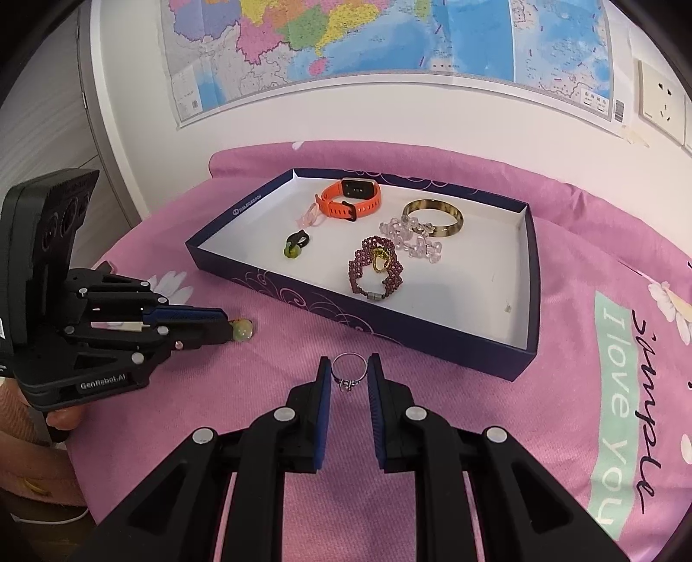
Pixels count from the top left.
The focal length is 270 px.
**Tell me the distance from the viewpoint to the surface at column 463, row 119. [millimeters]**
Maybe 257 mm.

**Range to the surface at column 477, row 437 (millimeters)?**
Maybe 69 mm.

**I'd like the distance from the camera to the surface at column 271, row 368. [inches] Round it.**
I'd estimate 6 in.

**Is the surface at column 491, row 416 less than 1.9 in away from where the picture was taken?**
no

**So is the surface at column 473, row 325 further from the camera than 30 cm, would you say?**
no

